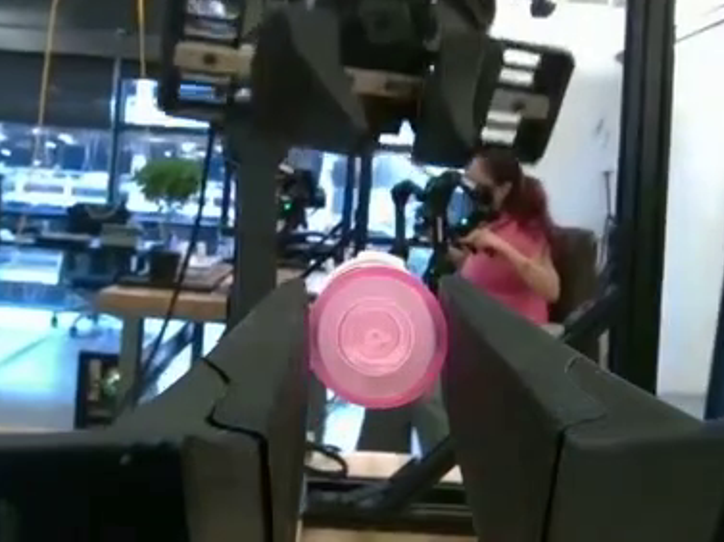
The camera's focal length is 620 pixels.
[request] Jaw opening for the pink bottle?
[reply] Maybe 2.2 cm.
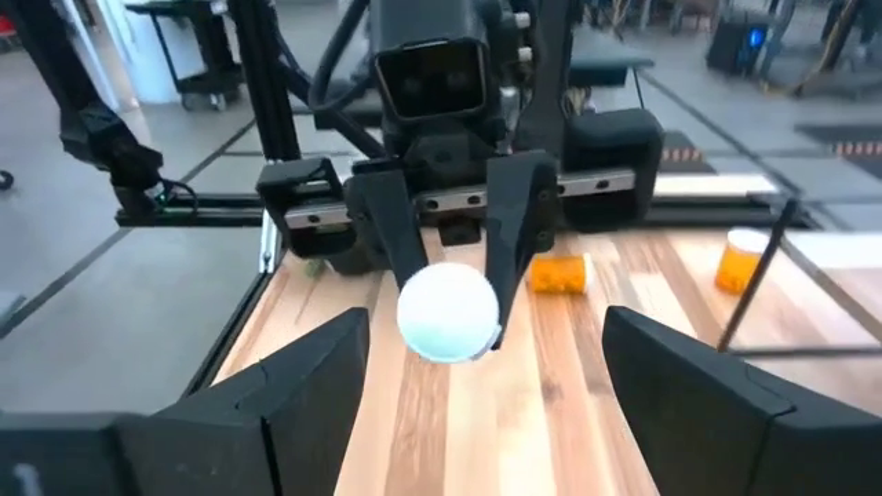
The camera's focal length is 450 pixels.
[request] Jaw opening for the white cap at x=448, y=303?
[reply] Maybe 2.7 cm.
